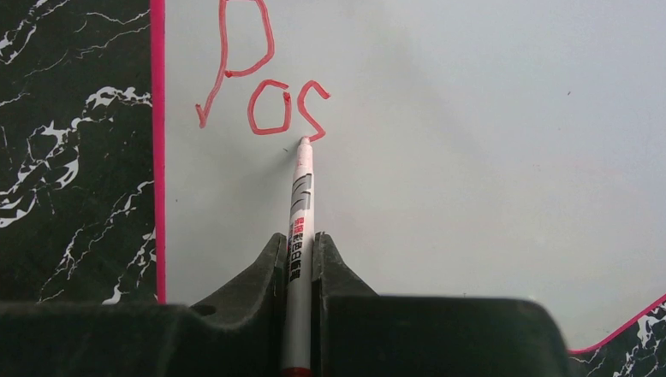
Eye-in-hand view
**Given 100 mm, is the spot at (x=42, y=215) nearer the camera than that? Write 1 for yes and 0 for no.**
0

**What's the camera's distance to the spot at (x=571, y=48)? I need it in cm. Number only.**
18.1

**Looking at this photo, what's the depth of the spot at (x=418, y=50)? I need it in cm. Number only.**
17.6

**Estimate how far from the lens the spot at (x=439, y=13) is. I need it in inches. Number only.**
6.5

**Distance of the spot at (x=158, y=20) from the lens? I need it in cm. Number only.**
15.7

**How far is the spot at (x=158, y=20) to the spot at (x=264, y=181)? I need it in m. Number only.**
0.095

